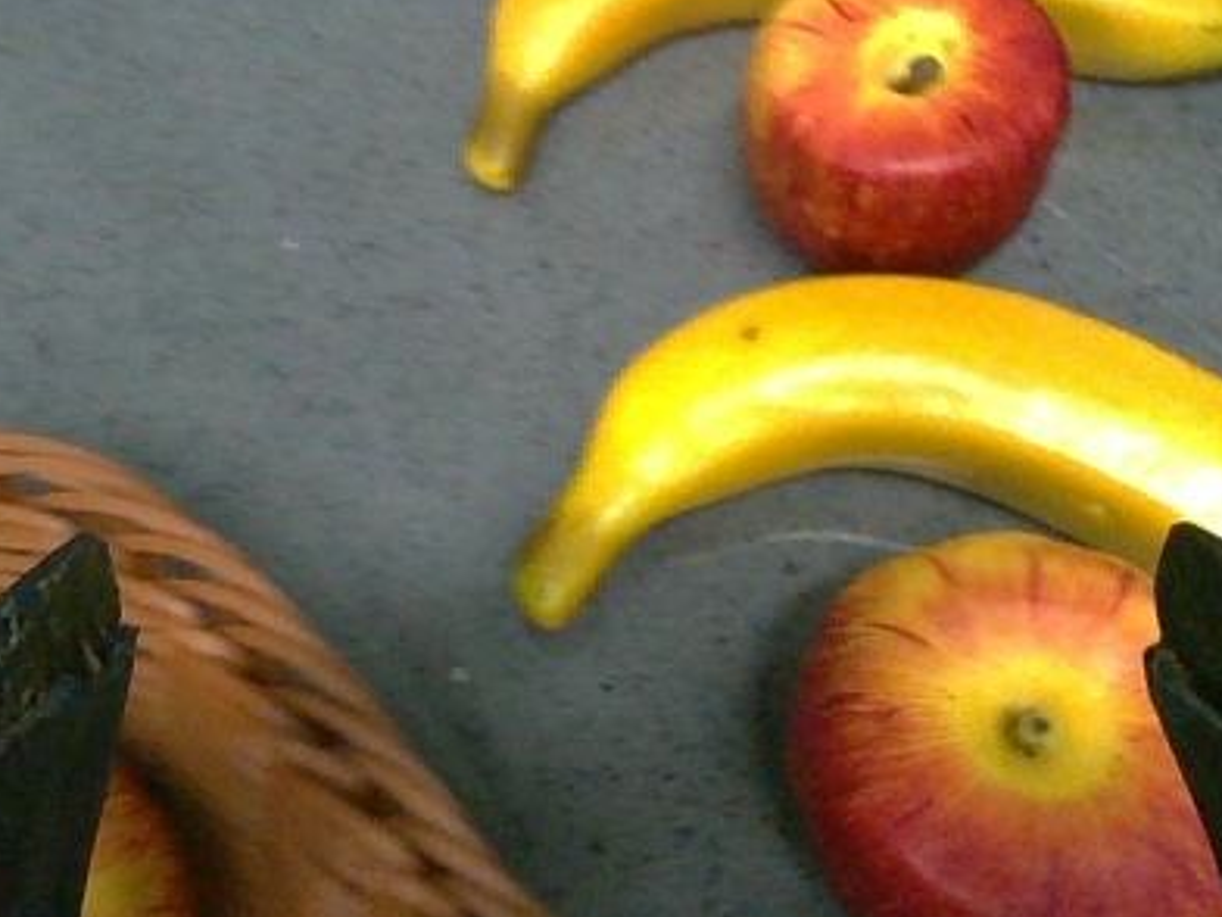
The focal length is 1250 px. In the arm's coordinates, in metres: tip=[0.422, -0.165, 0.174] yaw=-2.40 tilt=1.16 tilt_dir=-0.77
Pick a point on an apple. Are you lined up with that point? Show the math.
Apple: at (911, 79)
Going straight down, the gripper lands at: (641, 907)
Error right in the image ~ 0.064 m
Error up in the image ~ 0.142 m
Image right, in the arm's axes = (cos(yaw), sin(yaw)) = (cos(-2.40), sin(-2.40)) = (-0.737, -0.675)
Image up, in the arm's axes = (-sin(yaw), cos(yaw)) = (0.675, -0.737)
Move = error right * image right + error up * image up = 0.064 * (-0.737, -0.675) + 0.142 * (0.675, -0.737) = (0.049, -0.148) m
Goal = tip + move = (0.422, -0.165) + (0.049, -0.148) = (0.471, -0.313) m
Distance to move = sqrt(0.049**2 + (-0.148)**2) = 0.156 m
Lined up (within 0.02 m)? 0.156 >= 0.02, so no
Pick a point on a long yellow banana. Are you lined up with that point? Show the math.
Long yellow banana: at (986, 391)
Going straight down, the gripper lands at: (641, 907)
Error right in the image ~ 0.071 m
Error up in the image ~ 0.082 m
Image right, in the arm's axes = (cos(yaw), sin(yaw)) = (cos(-2.40), sin(-2.40)) = (-0.737, -0.675)
Image up, in the arm's axes = (-sin(yaw), cos(yaw)) = (0.675, -0.737)
Move = error right * image right + error up * image up = 0.071 * (-0.737, -0.675) + 0.082 * (0.675, -0.737) = (0.003, -0.108) m
Goal = tip + move = (0.422, -0.165) + (0.003, -0.108) = (0.425, -0.273) m
Distance to move = sqrt(0.003**2 + (-0.108)**2) = 0.108 m
Lined up (within 0.02 m)? 0.108 >= 0.02, so no
